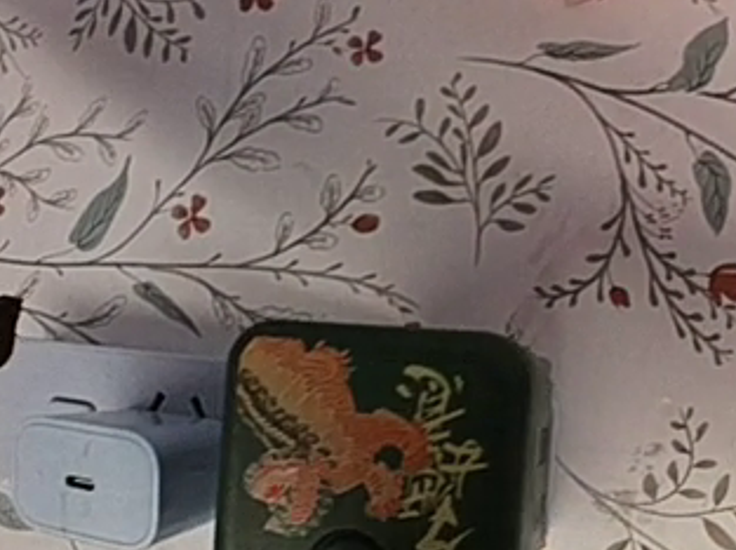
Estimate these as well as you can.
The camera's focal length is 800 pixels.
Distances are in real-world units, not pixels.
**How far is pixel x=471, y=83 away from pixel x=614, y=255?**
6.6 cm

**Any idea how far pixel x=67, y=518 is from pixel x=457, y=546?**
9.4 cm

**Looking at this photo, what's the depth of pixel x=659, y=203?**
21.0 cm

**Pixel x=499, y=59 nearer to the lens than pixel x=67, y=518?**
no

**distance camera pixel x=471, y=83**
23.1 cm

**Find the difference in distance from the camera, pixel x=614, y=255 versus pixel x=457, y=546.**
8.3 cm

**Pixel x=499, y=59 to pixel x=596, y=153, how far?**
4.1 cm

